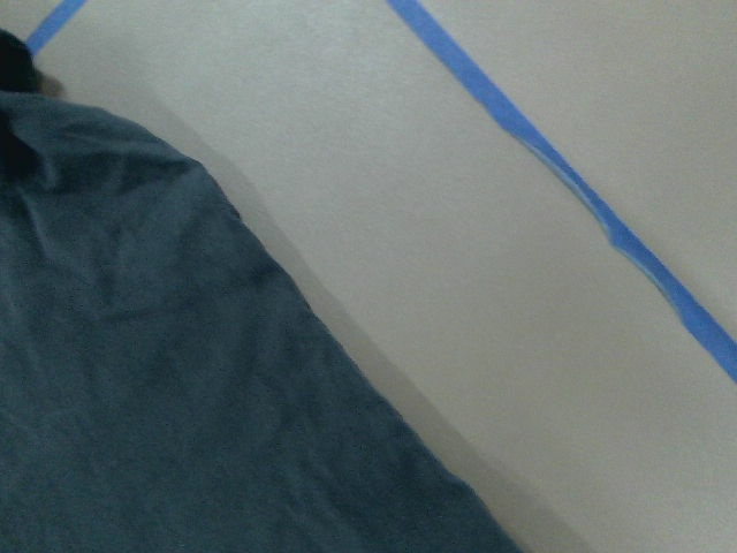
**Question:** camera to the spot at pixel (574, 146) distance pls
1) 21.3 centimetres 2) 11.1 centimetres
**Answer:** 1

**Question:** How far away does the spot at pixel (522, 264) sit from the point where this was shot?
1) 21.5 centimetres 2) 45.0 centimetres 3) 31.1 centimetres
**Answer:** 1

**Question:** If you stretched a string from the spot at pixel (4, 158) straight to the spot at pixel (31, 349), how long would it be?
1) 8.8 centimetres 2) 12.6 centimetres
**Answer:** 1

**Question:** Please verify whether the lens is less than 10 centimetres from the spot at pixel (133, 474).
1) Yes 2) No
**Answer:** 2

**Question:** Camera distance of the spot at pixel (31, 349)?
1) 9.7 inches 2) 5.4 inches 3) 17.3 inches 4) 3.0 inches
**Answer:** 1

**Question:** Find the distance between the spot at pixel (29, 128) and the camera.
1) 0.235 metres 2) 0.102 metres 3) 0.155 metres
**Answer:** 1

